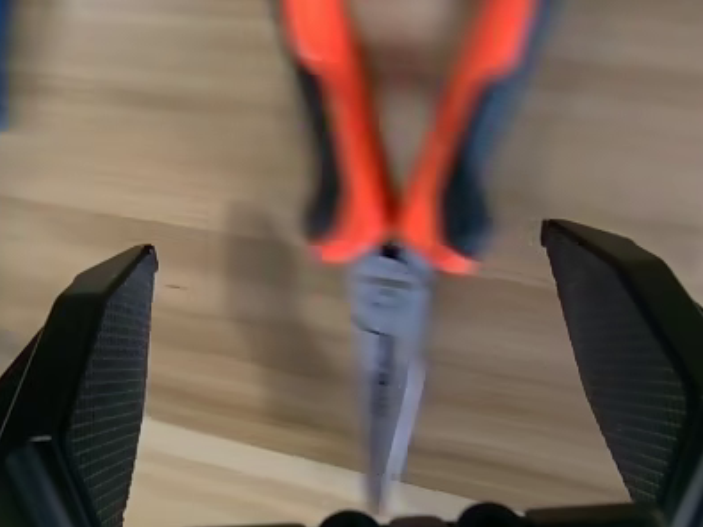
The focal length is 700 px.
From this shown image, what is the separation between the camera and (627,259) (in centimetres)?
10.9

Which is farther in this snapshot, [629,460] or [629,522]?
[629,460]

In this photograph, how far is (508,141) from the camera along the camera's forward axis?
160 mm

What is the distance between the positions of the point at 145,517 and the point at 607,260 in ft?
0.61

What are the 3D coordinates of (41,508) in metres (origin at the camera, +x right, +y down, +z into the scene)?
(-0.037, 0.029, 0.083)

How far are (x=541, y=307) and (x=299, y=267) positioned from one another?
2.48 inches

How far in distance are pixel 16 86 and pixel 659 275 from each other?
172mm

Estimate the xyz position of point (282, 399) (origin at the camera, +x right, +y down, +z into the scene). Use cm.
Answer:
(-2.0, 4.0, 20.7)

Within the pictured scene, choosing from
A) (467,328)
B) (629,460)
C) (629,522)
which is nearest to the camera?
(629,522)

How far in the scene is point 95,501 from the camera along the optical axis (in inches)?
3.46

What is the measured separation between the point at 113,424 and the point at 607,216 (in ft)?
0.38

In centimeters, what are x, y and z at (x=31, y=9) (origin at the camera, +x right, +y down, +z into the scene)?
(-8.8, -6.9, 18.2)

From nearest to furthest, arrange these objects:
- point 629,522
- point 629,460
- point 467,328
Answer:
point 629,522, point 629,460, point 467,328

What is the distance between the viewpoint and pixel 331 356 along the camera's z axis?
0.650 ft

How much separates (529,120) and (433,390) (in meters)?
0.07

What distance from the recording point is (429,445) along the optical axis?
195 millimetres

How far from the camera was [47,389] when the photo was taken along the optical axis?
0.09m

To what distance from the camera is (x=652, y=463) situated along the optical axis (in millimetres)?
96

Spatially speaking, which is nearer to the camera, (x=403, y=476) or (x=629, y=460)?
(x=629, y=460)

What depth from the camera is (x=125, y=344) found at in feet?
0.35

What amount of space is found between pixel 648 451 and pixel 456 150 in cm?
6.5

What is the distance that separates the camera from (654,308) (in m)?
0.10
